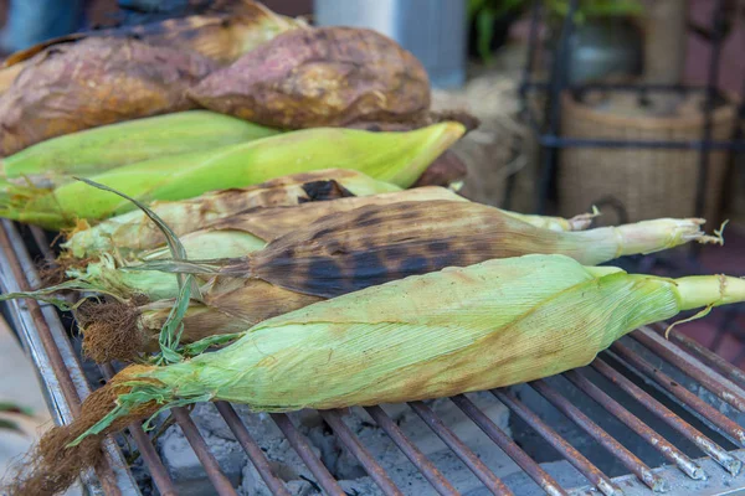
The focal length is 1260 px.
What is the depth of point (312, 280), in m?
0.59
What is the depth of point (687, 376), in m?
0.62
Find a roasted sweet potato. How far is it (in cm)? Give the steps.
Position in the image: (320, 82)
Edge pixels: (189, 92), (425, 77)
Size in pixels = √((425 − 189)² + (92 − 77)²) = 236 px
Actual size ≈ 14.2 cm
Depth = focal length × actual size / size in pixels = 1260 × 14.2 / 236 = 75.8 cm
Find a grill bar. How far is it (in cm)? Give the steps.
Position in the image: (671, 418)
Edge pixels: (594, 361), (739, 470)
Size in pixels = √((739 − 594)² + (470 − 361)²) = 181 px
Actual size ≈ 8.2 cm
Depth = focal length × actual size / size in pixels = 1260 × 8.2 / 181 = 57.1 cm
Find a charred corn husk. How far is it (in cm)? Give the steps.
Position in the image: (340, 264)
Edge pixels: (92, 319), (693, 220)
Size in pixels = √((693 − 92)² + (319 − 220)²) = 609 px
Actual size ≈ 28.9 cm
Depth = focal length × actual size / size in pixels = 1260 × 28.9 / 609 = 59.8 cm
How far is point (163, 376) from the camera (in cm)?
53.2
